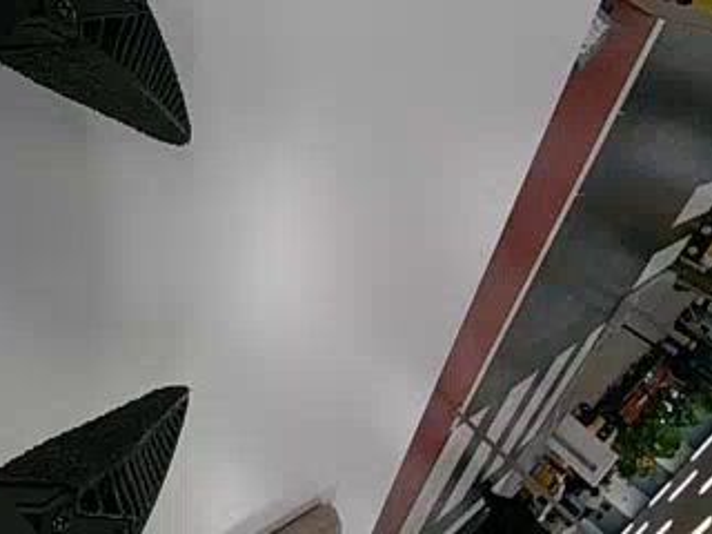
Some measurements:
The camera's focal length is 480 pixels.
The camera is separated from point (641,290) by 20 ft.
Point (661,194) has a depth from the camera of 14 ft.
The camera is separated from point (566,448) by 22 ft.
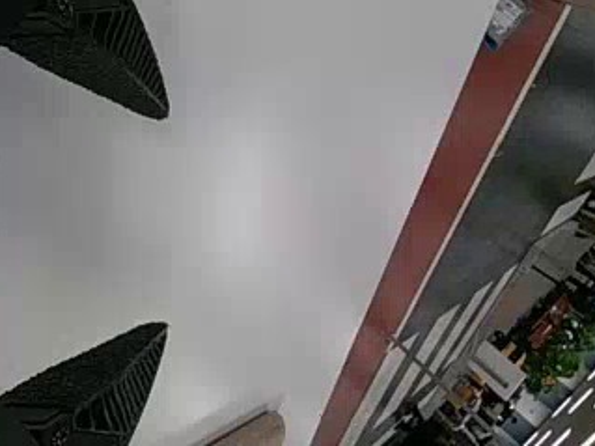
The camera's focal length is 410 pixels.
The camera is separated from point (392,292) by 10 ft.
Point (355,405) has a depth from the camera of 14 ft.
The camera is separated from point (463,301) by 16 ft.
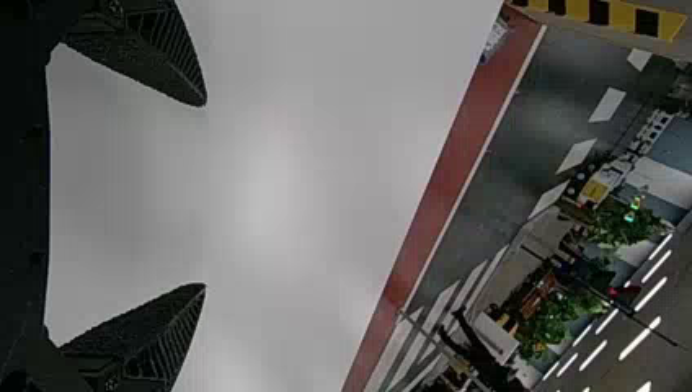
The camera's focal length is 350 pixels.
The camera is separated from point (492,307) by 25 ft.
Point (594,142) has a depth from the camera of 22 ft.
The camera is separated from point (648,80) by 23 ft.
